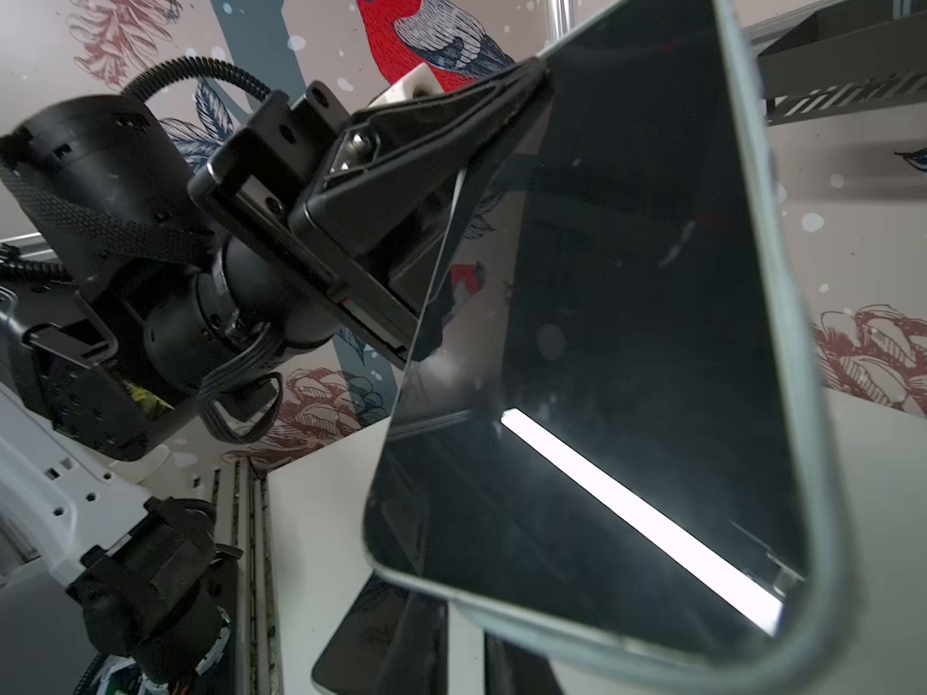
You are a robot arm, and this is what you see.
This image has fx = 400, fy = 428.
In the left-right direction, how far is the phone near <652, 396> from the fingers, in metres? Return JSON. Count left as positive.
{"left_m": -0.026}
